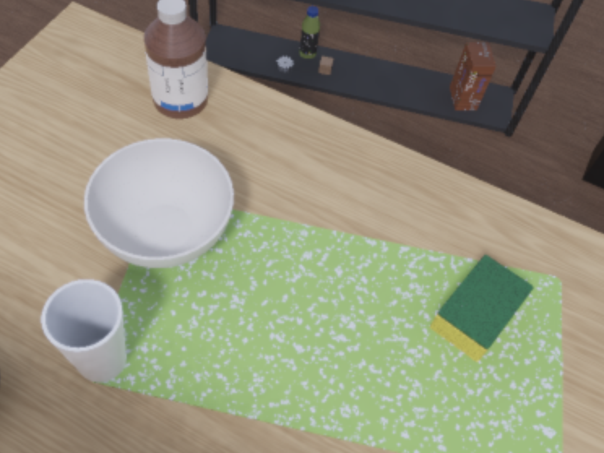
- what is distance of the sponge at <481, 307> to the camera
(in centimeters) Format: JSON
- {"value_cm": 68.0}
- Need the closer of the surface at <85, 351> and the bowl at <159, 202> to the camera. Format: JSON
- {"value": "surface at <85, 351>"}
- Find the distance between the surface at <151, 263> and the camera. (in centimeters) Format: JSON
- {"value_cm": 65.8}
